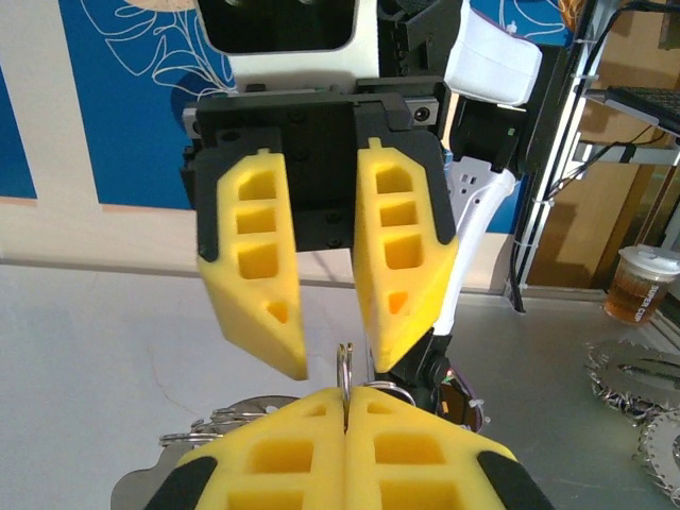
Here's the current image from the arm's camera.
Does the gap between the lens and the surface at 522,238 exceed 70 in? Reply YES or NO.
NO
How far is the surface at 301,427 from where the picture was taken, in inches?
approx. 2.9 in
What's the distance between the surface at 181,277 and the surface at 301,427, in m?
approx. 0.778 m
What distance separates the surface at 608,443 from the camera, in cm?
approx. 52.5 cm
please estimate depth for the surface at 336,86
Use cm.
approx. 15.2 cm
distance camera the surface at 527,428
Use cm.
approx. 53.7 cm
